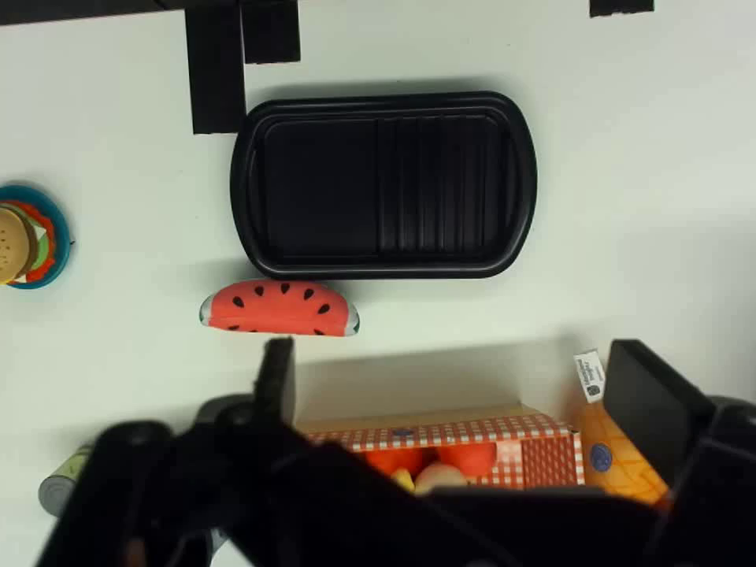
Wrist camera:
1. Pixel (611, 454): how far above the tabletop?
about 3 inches
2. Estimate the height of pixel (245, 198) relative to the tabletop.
about 1 inch
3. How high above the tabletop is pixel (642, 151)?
about 0 inches
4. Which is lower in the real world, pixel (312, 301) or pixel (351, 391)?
pixel (351, 391)
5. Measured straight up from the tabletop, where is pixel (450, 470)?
about 3 inches
